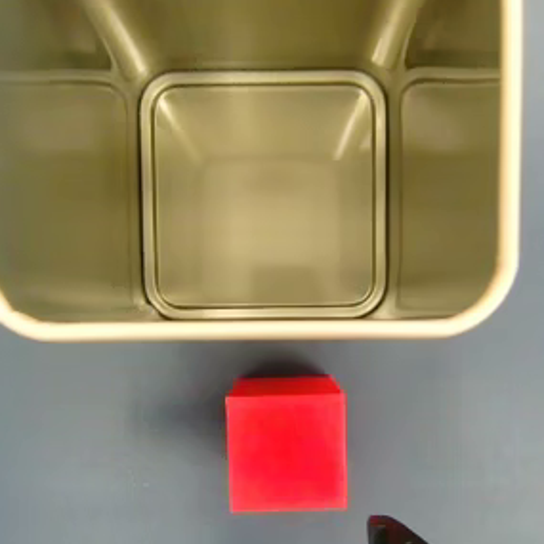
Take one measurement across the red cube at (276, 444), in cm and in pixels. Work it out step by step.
Physical size ≈ 3.5 cm
Endpoints: (227, 446), (343, 442)
Size in the image = √((343 - 227)² + (446 - 442)²) = 116 px
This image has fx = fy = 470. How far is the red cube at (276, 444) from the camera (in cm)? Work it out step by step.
Distance = focal length · physical size / size in the image = 470 · 3.5 / 116 = 14.2 cm
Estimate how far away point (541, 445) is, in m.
0.179
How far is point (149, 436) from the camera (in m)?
0.177
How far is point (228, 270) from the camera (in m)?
0.173
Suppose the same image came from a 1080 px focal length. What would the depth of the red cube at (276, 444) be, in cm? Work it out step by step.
Distance = focal length · physical size / size in the image = 1080 · 3.5 / 116 = 32.6 cm
